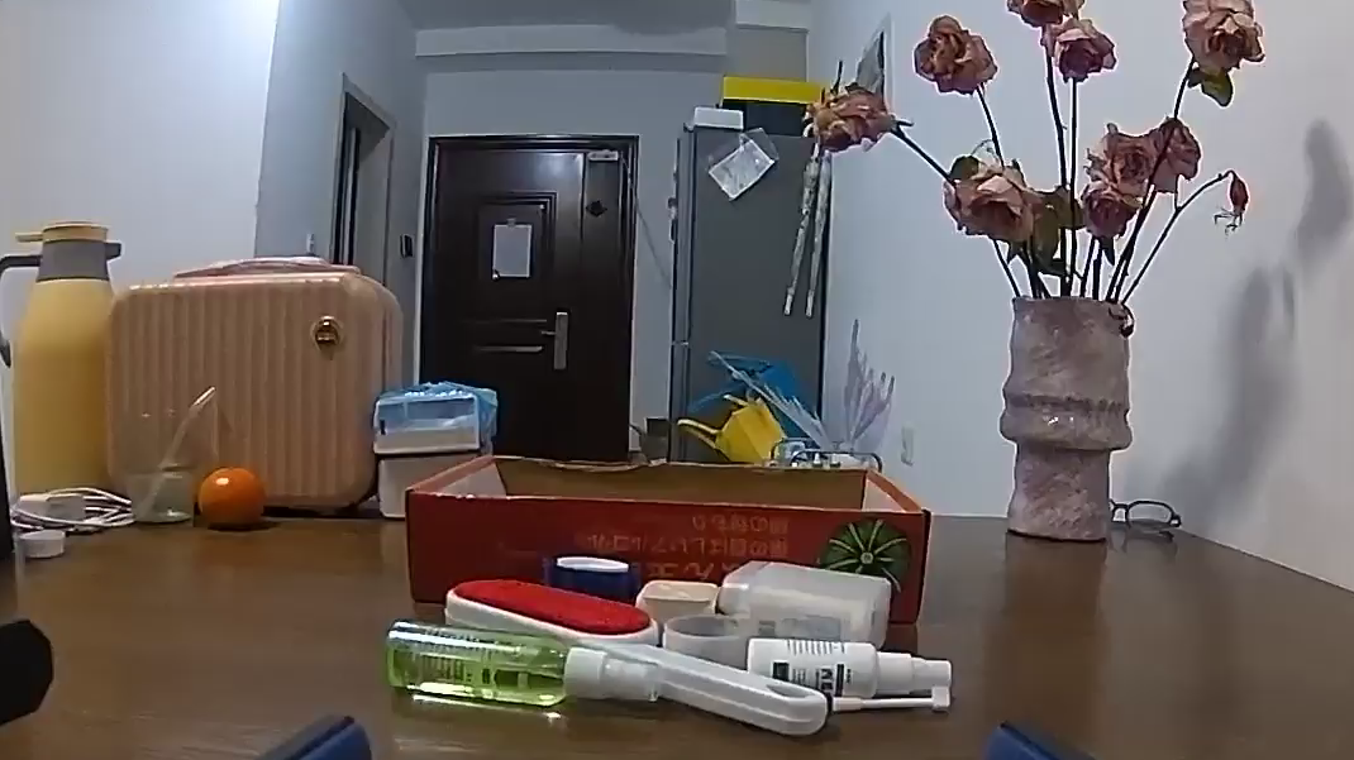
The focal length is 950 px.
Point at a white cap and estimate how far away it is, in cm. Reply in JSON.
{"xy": [597, 673], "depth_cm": 40.8}
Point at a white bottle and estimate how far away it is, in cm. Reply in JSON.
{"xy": [864, 678], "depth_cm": 41.6}
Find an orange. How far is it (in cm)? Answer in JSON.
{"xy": [232, 496], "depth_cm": 77.0}
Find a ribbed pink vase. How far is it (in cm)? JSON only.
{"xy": [1068, 348], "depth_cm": 83.2}
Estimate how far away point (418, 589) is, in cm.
58.0
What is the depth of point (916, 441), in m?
2.155
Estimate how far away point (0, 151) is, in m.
2.662
